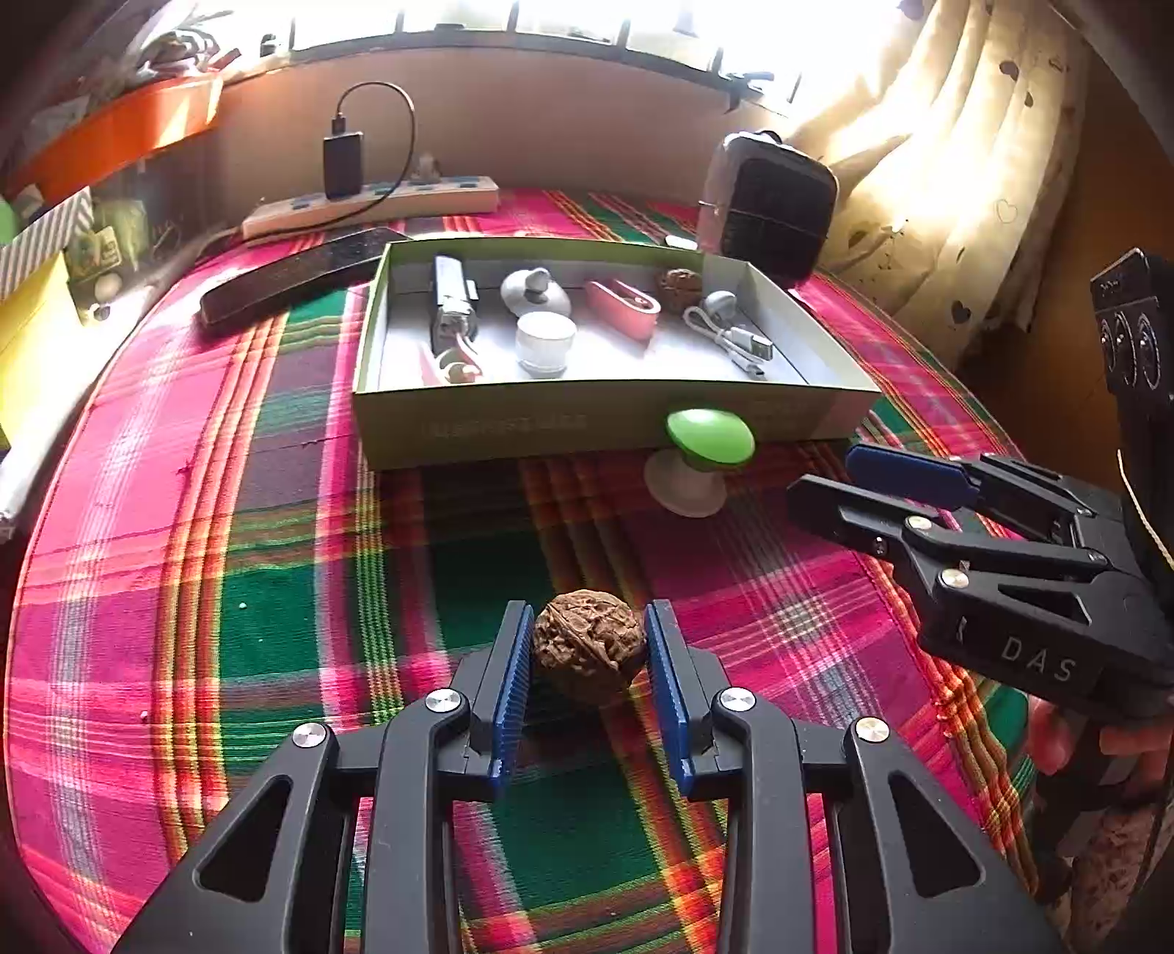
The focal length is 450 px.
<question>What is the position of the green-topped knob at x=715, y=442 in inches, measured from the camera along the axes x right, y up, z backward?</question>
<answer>(1.7, 0.8, -5.8)</answer>
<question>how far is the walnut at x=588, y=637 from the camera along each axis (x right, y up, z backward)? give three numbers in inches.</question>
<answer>(0.0, -1.3, -4.1)</answer>
